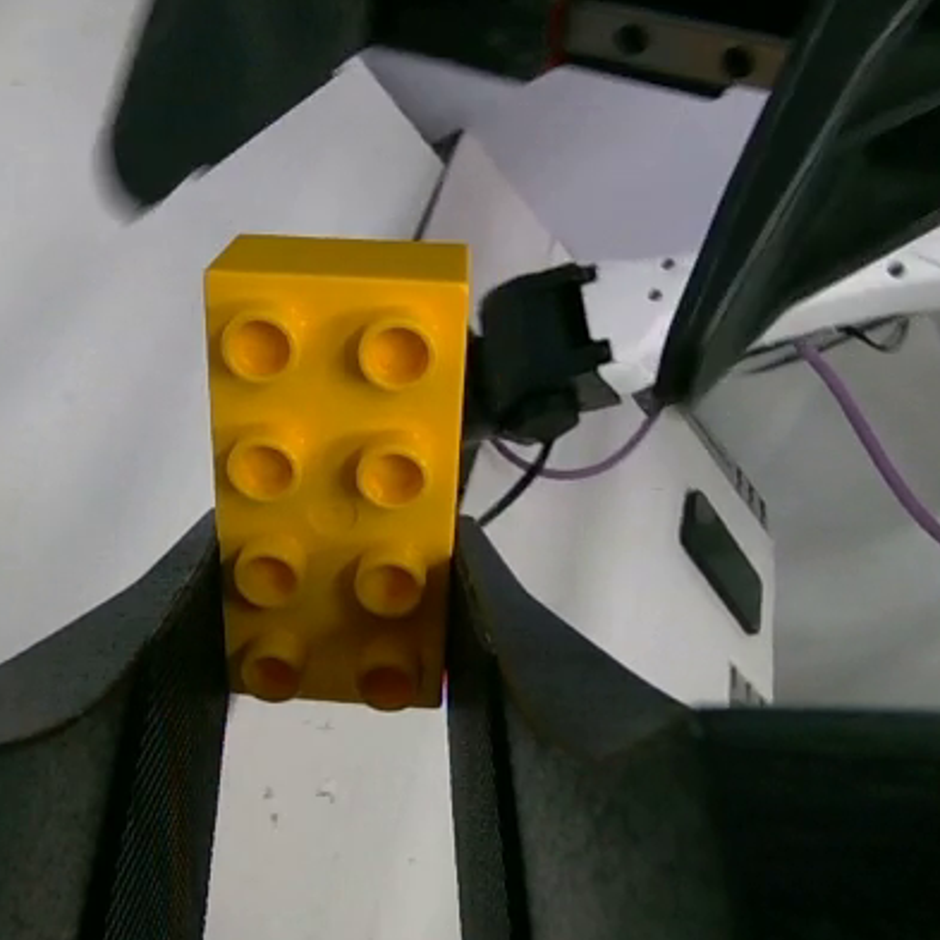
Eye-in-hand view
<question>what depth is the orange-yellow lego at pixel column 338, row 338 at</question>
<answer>11.0 centimetres.</answer>
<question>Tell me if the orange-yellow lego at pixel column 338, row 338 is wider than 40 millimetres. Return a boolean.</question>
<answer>False</answer>
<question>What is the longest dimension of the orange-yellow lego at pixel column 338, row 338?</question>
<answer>6.3 centimetres.</answer>
